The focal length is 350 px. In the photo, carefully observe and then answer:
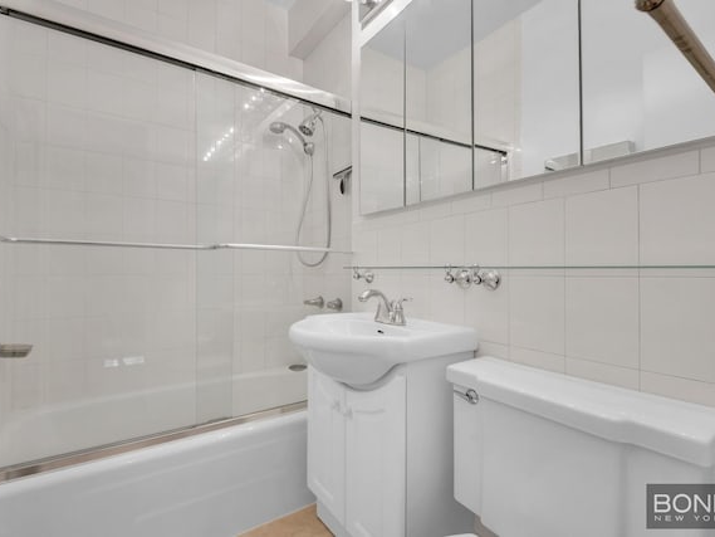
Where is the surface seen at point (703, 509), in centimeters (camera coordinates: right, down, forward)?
(55, 39, 59)

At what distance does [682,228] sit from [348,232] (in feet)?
4.14

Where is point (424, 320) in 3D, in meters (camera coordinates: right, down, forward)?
(0.24, 0.19, 1.31)

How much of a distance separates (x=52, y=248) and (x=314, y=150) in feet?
3.91

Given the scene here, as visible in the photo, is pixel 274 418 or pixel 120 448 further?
pixel 274 418

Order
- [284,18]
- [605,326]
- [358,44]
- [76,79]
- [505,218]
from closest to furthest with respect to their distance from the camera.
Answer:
[605,326], [505,218], [76,79], [358,44], [284,18]

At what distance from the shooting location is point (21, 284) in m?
1.25

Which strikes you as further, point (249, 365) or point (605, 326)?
point (249, 365)

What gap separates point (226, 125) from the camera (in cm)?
156

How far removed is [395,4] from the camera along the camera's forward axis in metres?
1.50

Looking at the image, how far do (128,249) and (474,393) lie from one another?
144 centimetres

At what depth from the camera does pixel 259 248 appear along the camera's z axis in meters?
1.60

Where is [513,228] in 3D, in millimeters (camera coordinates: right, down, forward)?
(446, -116, 1037)

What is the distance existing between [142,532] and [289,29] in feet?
9.11

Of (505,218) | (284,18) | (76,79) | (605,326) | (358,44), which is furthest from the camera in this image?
(284,18)

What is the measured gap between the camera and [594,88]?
0.87 metres

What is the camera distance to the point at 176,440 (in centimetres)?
126

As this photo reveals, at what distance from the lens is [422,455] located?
0.97 metres

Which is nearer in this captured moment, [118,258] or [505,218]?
[505,218]

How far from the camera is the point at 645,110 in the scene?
0.79m

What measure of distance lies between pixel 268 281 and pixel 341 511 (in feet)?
3.09

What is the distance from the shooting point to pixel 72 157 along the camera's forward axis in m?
1.36

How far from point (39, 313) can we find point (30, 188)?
474 mm
